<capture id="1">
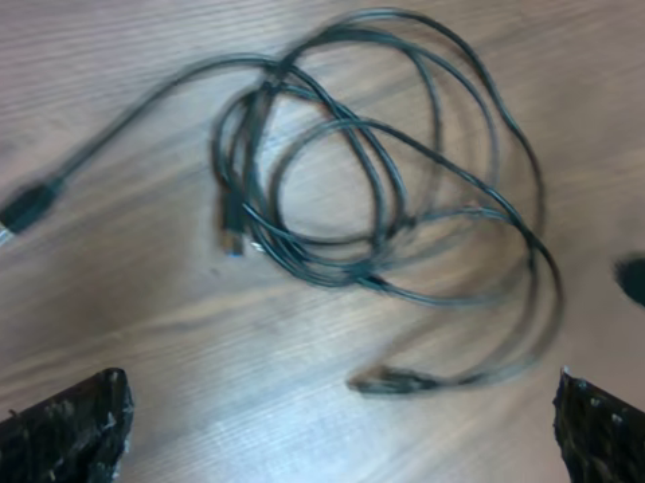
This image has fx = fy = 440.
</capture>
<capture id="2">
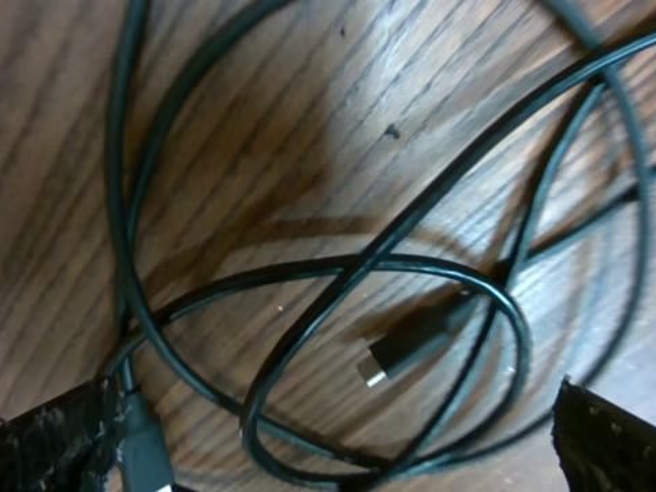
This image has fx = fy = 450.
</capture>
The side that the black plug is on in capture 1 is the left.
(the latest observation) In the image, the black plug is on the right.
